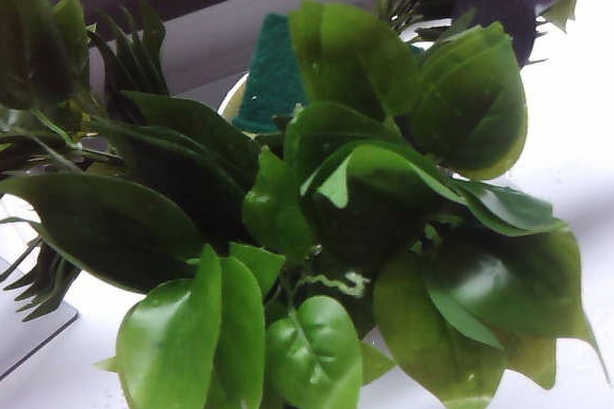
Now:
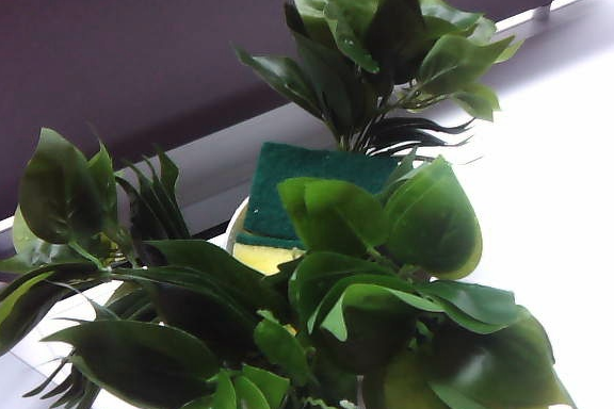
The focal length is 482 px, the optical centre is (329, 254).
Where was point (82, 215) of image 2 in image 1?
[46, 76]
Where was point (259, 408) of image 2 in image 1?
[248, 290]
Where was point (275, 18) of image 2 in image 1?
out of view
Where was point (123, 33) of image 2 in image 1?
out of view
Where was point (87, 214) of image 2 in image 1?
[54, 71]
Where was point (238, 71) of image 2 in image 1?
out of view
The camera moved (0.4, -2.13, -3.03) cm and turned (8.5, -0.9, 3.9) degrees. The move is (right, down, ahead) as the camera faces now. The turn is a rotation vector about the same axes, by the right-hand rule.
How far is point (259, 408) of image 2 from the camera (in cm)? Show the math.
Match in image 1: (248, 290)
Lens distortion: small
Without the rotation = (248, 290) rotated by (-8.5, 0.9, -3.9) degrees = (259, 368)
Shift in y = 368 − 408 = -40 px
Pixels from centre = 368 − 254 = 114 px
Depth = (focal length × move down − pixels from centre × move ahead) / shift = (482 × (-2.13) − 114 × (-3.03)) / (-40) = (-1026.66 − (-345.42)) / (-40) = -681.24 / (-40) = 17.0 cm
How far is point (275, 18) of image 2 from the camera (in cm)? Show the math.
Match in image 1: out of view, so can't triangulate
Depth ≈ 50.1 cm
